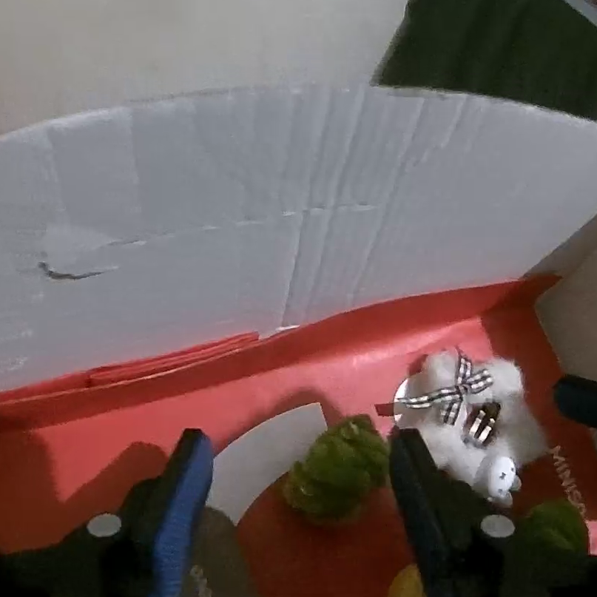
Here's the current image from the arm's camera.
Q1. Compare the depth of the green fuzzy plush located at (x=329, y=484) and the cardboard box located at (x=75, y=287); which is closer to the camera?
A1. The cardboard box.

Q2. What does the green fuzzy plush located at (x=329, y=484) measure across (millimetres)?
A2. Roughly 23 mm.

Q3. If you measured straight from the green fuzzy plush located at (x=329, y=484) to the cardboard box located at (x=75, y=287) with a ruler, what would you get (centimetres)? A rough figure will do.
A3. Roughly 9 cm.

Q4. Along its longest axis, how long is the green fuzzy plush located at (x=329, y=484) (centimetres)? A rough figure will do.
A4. Roughly 4 cm.

